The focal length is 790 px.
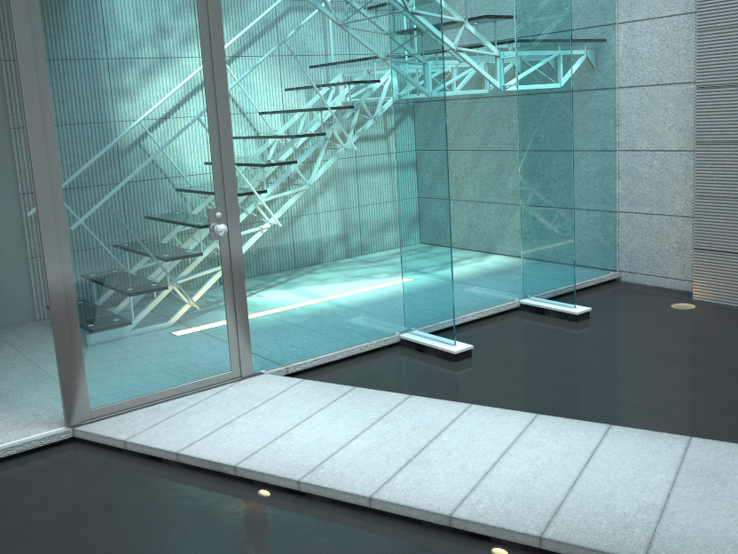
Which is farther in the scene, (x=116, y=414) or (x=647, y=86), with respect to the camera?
(x=647, y=86)

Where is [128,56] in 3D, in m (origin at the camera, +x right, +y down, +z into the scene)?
(-0.97, -0.89, 3.11)

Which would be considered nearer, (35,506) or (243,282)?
(35,506)

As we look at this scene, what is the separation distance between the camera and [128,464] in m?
2.94

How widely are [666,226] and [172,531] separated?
12.3 feet

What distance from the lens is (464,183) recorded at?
4.37m

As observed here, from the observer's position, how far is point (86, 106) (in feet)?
9.97

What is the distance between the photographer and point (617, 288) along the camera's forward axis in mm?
5139

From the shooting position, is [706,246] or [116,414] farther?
[706,246]

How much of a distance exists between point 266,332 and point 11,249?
6.89ft

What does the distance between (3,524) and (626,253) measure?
4.10 metres

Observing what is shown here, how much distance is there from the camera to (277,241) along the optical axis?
12.0 ft

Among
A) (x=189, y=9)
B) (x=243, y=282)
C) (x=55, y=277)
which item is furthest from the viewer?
(x=243, y=282)

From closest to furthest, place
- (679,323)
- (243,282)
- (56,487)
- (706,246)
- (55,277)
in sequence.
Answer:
(56,487) → (55,277) → (243,282) → (679,323) → (706,246)

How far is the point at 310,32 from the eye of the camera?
362 cm

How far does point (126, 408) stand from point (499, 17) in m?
2.87

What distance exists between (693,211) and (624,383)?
1.66 m

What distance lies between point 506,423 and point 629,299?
7.24ft

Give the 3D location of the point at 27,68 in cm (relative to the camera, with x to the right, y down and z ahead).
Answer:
(-128, -78, 287)

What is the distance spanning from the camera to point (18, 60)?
2.85 m

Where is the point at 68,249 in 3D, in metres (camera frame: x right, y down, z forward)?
(-1.19, -0.11, 3.07)

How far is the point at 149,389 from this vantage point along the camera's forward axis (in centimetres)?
337

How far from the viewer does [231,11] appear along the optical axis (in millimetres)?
3362
